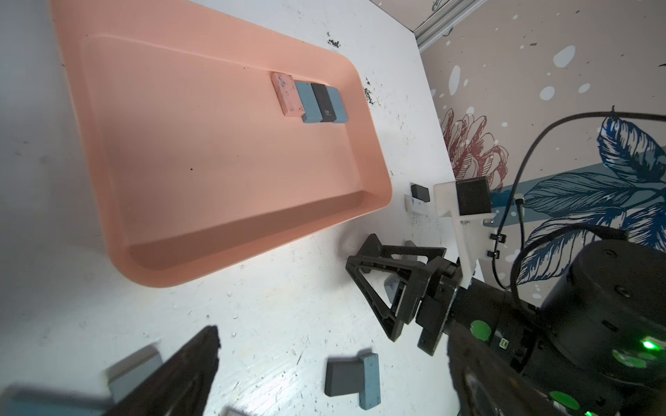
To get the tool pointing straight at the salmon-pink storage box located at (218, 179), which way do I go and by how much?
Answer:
Left: 96 millimeters and up: 15 millimeters.
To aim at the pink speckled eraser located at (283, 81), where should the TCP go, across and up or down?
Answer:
Left: 53 millimeters and up: 84 millimeters.
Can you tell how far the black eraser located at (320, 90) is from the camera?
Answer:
295 millimeters.
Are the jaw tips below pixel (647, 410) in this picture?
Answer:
No.
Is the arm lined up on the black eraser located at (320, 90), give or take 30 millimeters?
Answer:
No.
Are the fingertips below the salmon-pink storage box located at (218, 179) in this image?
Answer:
Yes.
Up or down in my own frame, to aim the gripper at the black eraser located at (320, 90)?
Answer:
Up.
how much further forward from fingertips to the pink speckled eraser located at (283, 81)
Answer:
226 millimeters.
